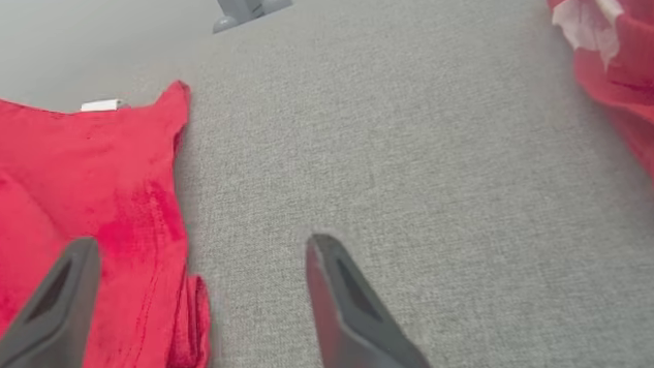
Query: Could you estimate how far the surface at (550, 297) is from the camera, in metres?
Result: about 0.183 m
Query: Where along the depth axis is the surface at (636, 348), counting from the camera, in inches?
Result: about 6.6 in
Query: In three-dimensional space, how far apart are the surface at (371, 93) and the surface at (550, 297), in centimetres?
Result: about 13.4 cm
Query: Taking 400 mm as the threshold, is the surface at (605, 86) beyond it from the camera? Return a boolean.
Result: false
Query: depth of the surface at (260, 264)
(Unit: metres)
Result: about 0.220 m
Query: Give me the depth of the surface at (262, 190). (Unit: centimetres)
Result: about 25.0 cm
